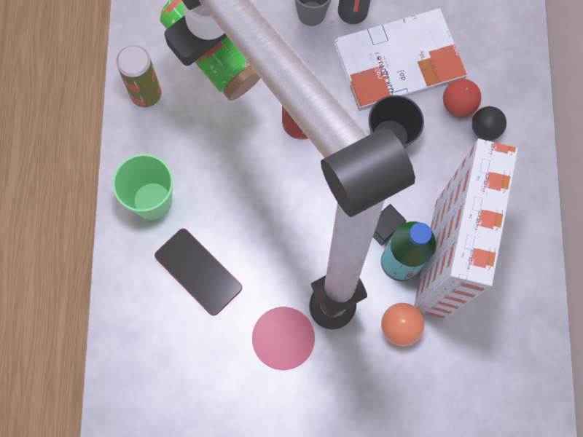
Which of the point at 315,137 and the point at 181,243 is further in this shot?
the point at 181,243

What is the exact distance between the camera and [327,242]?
1.365 m

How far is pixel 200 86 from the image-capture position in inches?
56.30

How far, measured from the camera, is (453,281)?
42.22 inches

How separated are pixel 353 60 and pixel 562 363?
0.603 meters

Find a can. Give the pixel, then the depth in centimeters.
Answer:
[138,76], 129.4 centimeters

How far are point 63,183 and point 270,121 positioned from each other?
3.273 feet

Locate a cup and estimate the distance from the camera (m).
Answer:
(397, 118), 1.405 m

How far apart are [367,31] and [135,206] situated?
1.622 feet

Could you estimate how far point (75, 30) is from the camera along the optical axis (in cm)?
234.2

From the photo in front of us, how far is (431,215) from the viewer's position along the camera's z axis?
137.9 cm

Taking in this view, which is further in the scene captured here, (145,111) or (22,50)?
(22,50)

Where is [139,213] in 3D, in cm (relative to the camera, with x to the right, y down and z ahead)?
(-23.4, -0.8, 129.0)

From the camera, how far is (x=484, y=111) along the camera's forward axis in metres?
1.372

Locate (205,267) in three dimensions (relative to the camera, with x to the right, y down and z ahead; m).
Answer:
(-0.138, 0.079, 1.343)

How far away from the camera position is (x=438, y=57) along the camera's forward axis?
4.695ft

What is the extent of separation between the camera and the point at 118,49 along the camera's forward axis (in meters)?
1.445

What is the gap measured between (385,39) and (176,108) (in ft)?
1.236

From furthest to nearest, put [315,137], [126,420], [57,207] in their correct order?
[57,207], [126,420], [315,137]
